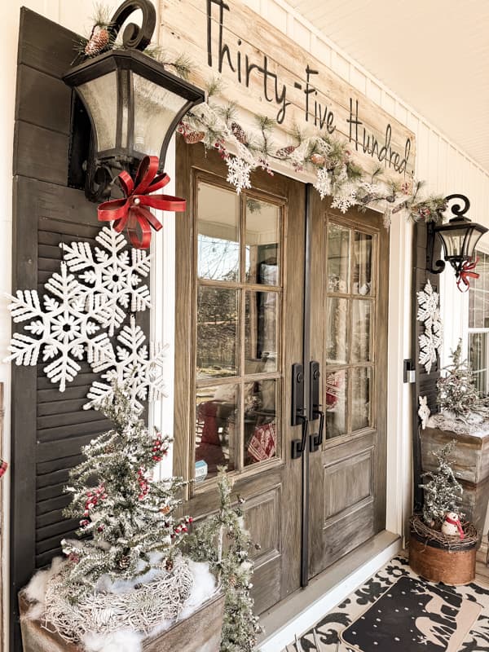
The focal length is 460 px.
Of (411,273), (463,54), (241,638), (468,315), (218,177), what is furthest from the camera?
(468,315)

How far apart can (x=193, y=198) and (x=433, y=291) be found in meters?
2.08

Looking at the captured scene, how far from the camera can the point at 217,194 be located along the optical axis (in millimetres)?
1906

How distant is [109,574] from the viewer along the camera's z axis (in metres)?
1.06

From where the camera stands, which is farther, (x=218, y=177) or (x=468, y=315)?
(x=468, y=315)

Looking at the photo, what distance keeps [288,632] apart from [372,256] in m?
2.10

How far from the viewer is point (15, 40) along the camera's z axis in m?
1.19

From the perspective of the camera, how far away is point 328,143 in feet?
6.88

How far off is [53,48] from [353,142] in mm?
1599

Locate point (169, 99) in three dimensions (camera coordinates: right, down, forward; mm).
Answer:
(-194, -583, 1179)

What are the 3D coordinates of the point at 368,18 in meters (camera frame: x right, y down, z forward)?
(0.57, -1.42, 2.11)

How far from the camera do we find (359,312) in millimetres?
2771

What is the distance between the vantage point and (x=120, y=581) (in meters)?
1.08

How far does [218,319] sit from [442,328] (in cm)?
204

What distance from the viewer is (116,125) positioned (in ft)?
3.61

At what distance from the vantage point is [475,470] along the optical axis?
2730mm

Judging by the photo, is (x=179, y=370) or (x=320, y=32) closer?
(x=179, y=370)

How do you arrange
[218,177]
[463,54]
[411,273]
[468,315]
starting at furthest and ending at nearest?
[468,315], [411,273], [463,54], [218,177]

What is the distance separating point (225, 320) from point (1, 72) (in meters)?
1.13

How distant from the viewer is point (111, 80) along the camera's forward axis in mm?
1102

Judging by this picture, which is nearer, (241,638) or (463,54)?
(241,638)

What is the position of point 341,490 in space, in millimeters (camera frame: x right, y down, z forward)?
(558, 941, 2619)

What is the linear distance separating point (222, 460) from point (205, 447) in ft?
0.40
